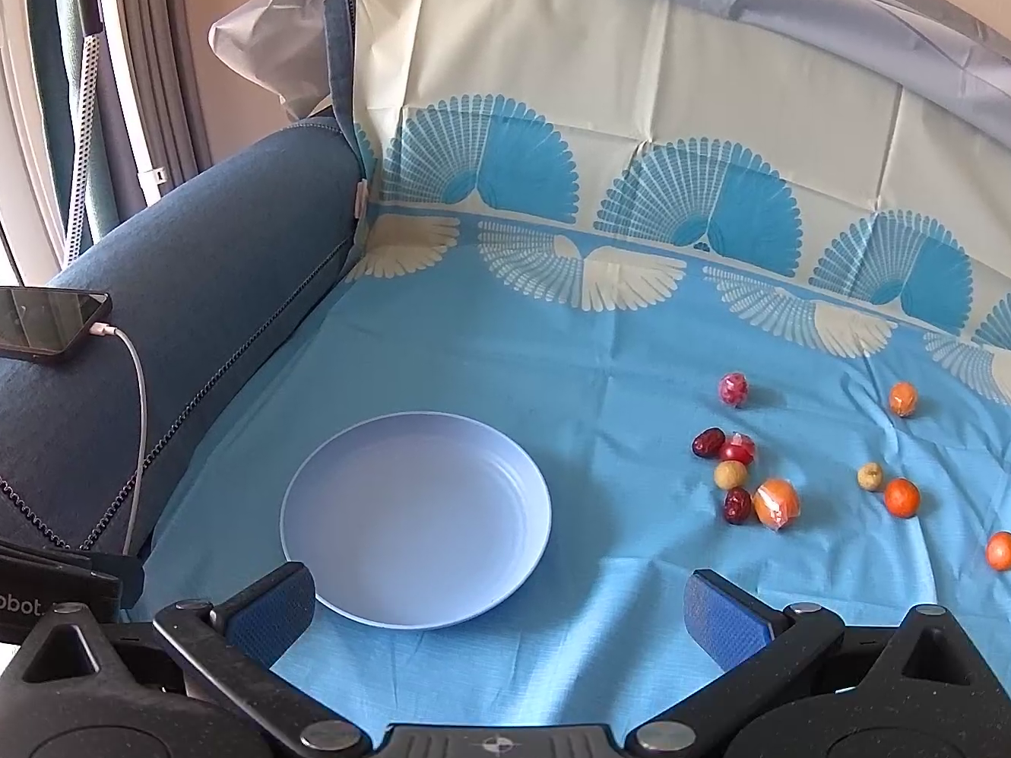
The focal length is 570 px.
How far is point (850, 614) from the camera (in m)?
0.37
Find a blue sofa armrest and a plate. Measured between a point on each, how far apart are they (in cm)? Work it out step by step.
Blue sofa armrest: pixel (210, 276), depth ~ 47.1 cm
Plate: pixel (418, 519), depth ~ 43.0 cm
Difference in the image plane ~ 29.9 cm
Depth difference = 47.1 - 43.0 = 4.1 cm
Total distance = sqrt(difference in the image plane**2 + depth difference**2) = sqrt(29.9**2 + 4.1**2) = 30.2 cm
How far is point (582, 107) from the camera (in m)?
0.62
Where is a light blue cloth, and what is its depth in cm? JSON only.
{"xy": [608, 399], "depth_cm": 54.0}
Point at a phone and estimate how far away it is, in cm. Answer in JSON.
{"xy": [30, 324], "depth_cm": 33.2}
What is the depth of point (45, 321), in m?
0.34
